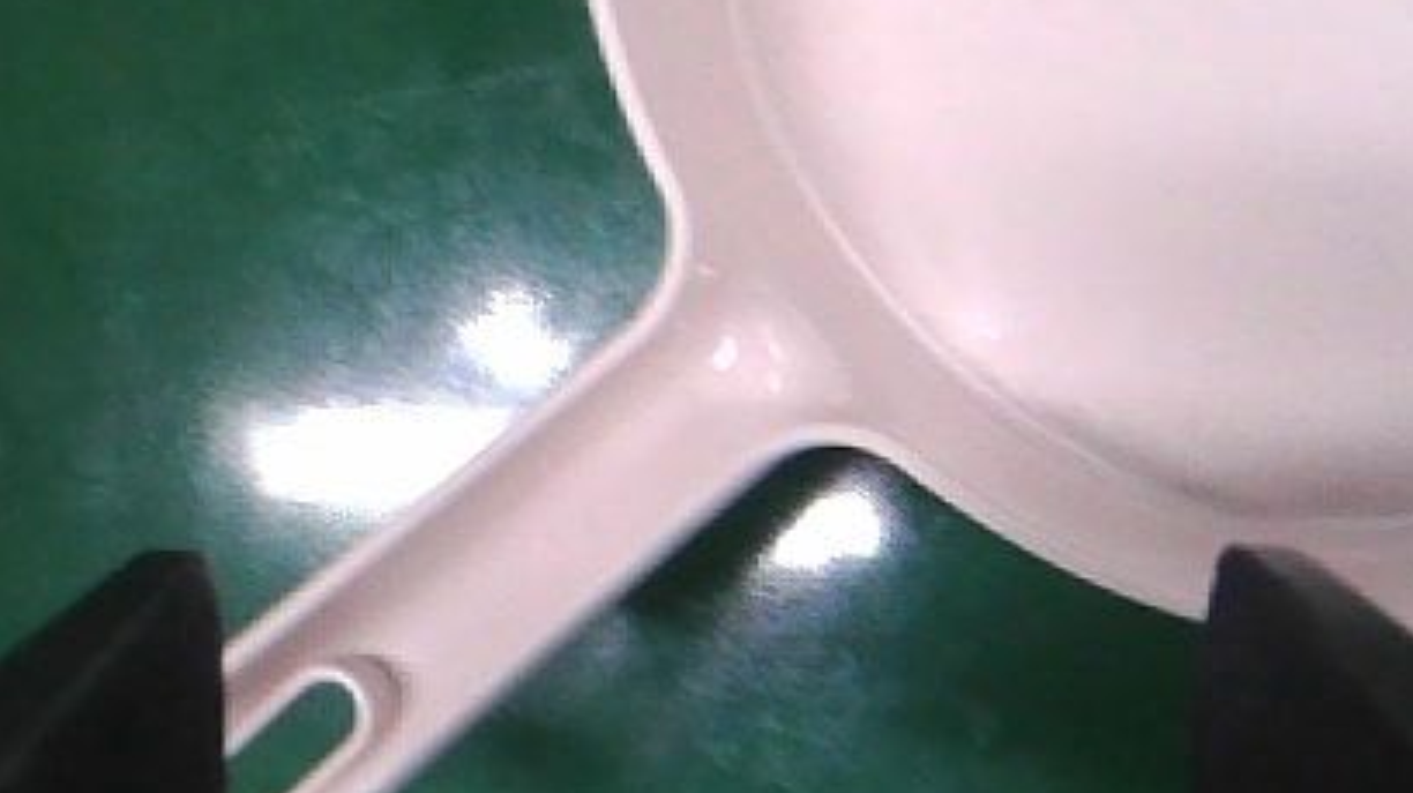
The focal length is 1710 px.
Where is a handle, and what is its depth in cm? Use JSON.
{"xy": [427, 621], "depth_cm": 24.4}
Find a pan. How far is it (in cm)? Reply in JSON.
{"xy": [1210, 102], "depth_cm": 30.2}
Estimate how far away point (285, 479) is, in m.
0.336
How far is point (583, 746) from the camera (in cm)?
31.8
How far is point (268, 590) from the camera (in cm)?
33.4
